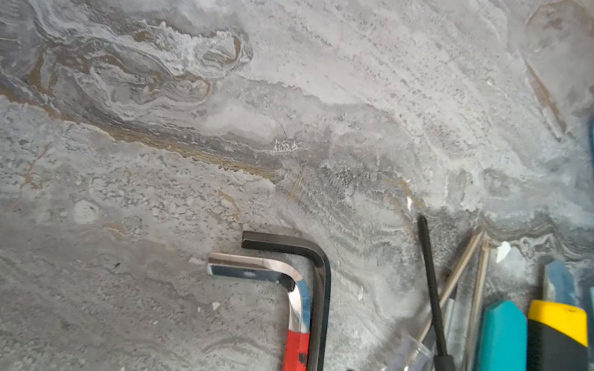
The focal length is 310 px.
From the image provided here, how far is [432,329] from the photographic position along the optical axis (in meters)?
0.153

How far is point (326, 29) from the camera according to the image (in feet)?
0.584

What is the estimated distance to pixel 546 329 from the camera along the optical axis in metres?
0.155

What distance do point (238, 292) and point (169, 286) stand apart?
0.103 ft

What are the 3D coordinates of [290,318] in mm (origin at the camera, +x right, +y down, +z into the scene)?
(-3, 60, 143)

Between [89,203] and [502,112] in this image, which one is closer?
[89,203]

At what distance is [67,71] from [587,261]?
30.0cm

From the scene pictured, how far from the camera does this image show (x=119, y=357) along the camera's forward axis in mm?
134

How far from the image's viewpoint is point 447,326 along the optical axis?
0.502 feet

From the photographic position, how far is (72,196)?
0.471 ft

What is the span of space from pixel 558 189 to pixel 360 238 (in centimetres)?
13.1

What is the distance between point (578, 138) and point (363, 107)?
14.3 cm

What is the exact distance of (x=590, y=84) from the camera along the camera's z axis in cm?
20.0

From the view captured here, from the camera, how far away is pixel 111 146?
0.492 ft

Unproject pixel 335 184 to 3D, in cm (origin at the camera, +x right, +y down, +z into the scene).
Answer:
(2.0, 0.0, 16.3)

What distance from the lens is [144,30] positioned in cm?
16.2

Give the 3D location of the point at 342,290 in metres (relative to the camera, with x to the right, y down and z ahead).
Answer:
(0.024, 0.051, 0.154)

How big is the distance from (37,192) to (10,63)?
0.188ft

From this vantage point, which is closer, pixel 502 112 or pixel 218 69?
pixel 218 69

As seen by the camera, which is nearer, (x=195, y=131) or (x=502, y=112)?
(x=195, y=131)
